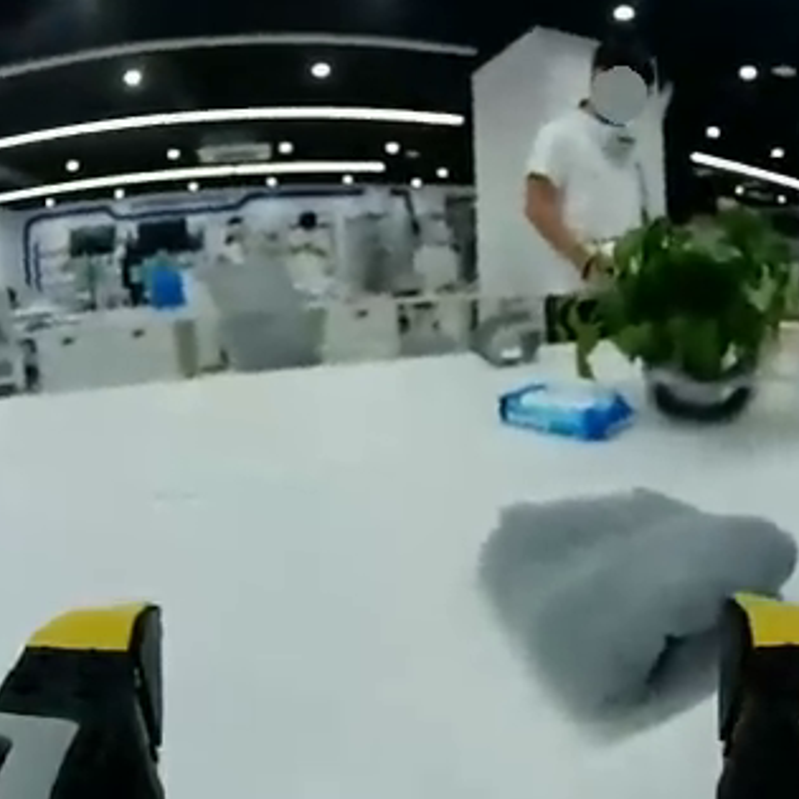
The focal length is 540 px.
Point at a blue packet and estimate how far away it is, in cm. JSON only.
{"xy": [589, 412], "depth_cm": 67.1}
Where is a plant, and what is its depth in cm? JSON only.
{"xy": [696, 295], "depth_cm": 64.9}
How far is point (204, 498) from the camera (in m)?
0.510
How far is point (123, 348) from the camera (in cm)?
221.4
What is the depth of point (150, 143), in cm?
448.4
